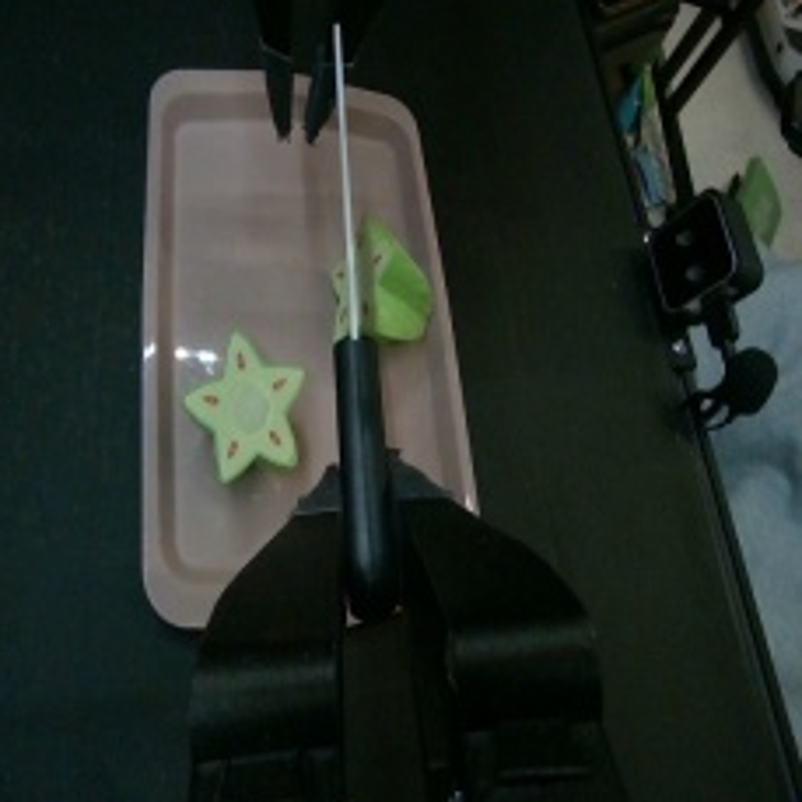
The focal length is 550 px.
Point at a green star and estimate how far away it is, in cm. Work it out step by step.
Position in the image: (250, 408)
Edge pixels: (187, 404), (288, 412)
Apparent size = √((288 - 187)² + (412 - 404)²) = 101 px
Actual size ≈ 4.0 cm
Distance = focal length × actual size / apparent size = 550 × 4.0 / 101 = 21.8 cm
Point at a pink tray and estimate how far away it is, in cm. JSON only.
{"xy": [187, 162], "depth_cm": 28.3}
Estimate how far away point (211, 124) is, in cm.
29.2
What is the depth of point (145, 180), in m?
0.279
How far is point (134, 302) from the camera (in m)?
0.259
